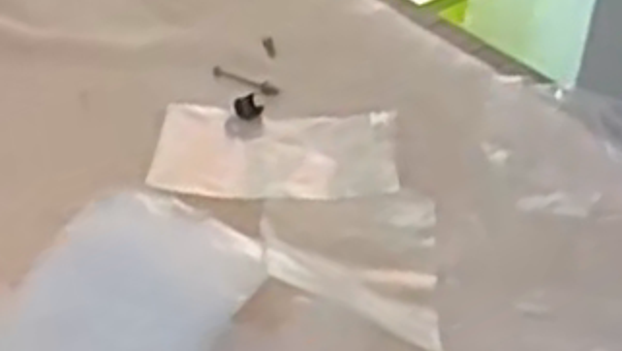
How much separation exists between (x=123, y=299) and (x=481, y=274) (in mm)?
158

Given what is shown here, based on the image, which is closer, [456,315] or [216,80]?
[456,315]

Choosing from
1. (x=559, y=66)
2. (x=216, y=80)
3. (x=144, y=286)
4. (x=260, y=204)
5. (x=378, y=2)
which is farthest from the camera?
(x=559, y=66)

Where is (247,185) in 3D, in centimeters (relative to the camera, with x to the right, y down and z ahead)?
(-3.1, 0.5, 62.0)

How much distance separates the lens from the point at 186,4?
2.484 ft

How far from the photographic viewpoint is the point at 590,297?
0.573 metres

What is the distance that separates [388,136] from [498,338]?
14.6cm

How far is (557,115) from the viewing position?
64.5cm

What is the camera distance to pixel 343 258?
1.921 ft

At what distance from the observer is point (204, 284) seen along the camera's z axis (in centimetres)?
53.3

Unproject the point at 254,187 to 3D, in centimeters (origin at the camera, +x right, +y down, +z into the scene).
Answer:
(-2.7, 0.6, 61.7)

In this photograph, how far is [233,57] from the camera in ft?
2.344

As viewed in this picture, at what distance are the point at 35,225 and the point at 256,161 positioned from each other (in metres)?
0.114

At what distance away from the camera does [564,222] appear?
0.589 metres

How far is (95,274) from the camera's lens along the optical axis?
1.757 feet

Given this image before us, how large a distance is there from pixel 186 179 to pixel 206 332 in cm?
12.0

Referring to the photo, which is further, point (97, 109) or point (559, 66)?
point (559, 66)

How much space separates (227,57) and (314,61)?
0.164 ft

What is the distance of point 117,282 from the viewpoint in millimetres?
533

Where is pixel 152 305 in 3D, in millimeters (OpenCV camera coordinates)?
(-65, 53, 525)

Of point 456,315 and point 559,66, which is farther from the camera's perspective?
point 559,66

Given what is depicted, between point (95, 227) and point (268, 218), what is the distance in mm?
87

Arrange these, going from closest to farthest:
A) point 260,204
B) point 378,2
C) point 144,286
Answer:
point 144,286 < point 260,204 < point 378,2
